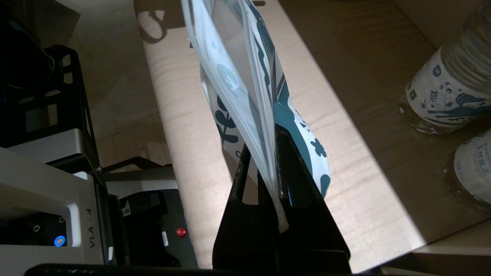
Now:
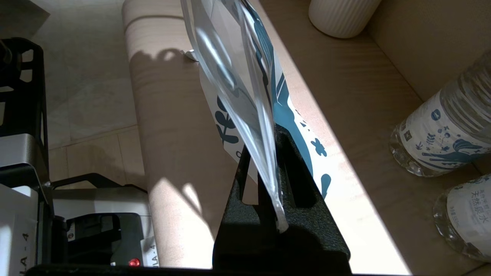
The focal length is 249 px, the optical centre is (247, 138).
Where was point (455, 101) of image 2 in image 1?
[453, 54]
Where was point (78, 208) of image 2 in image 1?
[129, 188]
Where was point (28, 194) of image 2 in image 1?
[85, 177]
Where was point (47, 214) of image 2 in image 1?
[102, 193]
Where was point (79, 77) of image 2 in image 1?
[113, 70]
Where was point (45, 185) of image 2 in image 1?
[97, 170]
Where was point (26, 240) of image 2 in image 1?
[90, 214]
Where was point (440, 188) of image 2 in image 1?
[452, 144]
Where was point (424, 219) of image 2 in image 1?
[433, 176]
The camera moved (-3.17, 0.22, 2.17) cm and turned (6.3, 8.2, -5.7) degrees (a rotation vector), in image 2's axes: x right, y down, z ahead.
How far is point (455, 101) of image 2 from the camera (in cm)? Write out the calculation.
Match in image 1: (453, 54)
Lens distortion: small
With the camera's turn undone = (453, 54) rotated by (-6.3, -8.2, 5.7) degrees = (400, 107)
Disparity in x = 400 - 455 = -55 px
Pixels from centre = 400 - 247 = 153 px
Depth = (focal length × move right - pixels from centre × move ahead) / disparity = (249 × (-3.17) - 153 × 2.17) / (-55) = (-789.33 - 332.01) / (-55) = -1121.34 / (-55) = 20.4 cm
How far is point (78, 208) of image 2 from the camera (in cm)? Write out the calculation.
Match in image 1: (129, 188)
Lens distortion: small
With the camera's turn undone = (129, 188) rotated by (-6.3, -8.2, 5.7) degrees = (71, 208)
Disparity in x = 71 - 78 = -7 px, too small to triangulate
Depth ≈ 67.1 cm
